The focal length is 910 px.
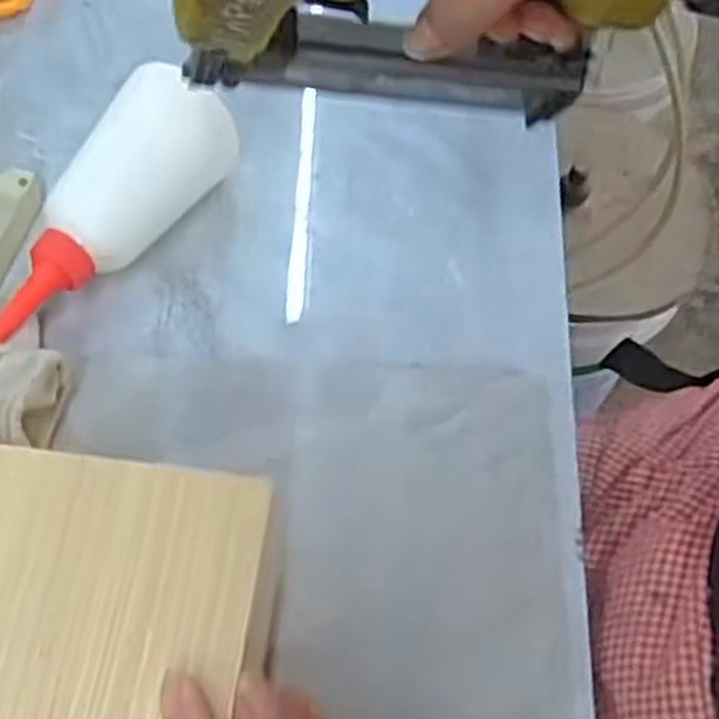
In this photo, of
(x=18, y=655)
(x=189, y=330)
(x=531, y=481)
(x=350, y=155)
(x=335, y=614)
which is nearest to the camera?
(x=18, y=655)

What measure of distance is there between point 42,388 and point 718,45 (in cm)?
150.5

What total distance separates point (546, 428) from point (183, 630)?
0.677 feet

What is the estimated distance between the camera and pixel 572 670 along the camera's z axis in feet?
1.157

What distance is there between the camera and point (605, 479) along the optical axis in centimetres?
44.6

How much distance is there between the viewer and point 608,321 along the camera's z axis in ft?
3.161

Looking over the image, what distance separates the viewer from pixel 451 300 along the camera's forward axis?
46.2 centimetres

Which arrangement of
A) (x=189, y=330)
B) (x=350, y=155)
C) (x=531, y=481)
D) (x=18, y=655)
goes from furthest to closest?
(x=350, y=155) > (x=189, y=330) > (x=531, y=481) > (x=18, y=655)

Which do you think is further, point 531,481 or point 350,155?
point 350,155

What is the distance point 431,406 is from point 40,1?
36.7cm

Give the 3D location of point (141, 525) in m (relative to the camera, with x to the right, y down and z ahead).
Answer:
(-0.071, 0.054, 0.289)

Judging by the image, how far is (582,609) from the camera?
368 mm

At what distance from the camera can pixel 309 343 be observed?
440 millimetres

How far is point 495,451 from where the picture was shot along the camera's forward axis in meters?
0.401

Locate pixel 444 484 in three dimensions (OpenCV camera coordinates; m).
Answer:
(0.036, 0.054, 0.389)

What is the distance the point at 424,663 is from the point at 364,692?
0.086ft

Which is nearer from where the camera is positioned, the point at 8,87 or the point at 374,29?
the point at 374,29

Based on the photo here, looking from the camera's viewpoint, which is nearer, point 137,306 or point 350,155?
point 137,306

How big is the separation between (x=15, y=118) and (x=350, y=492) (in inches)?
11.72

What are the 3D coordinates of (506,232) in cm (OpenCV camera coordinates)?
(7.6, -6.5, 49.5)

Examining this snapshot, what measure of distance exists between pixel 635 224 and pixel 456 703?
0.635 metres

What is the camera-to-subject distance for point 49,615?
0.269m

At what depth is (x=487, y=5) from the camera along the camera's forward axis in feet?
1.053
